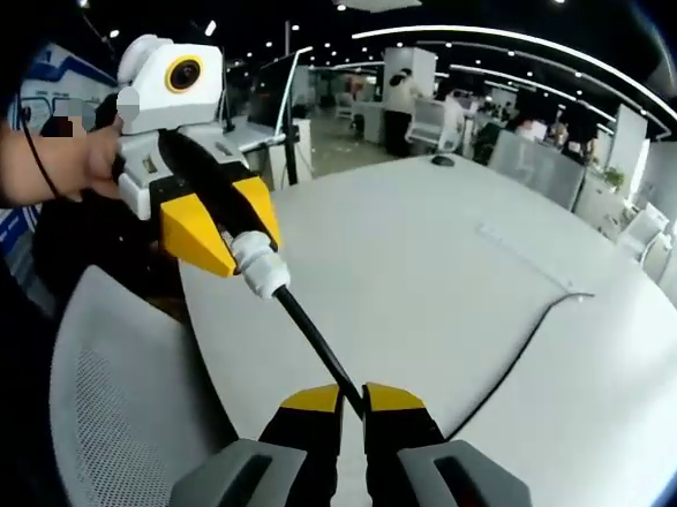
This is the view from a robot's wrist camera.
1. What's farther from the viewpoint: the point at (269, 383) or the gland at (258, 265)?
point at (269, 383)
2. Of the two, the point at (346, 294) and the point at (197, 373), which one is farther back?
point at (346, 294)
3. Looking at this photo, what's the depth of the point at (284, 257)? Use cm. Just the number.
42.5
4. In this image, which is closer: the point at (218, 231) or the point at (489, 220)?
point at (218, 231)
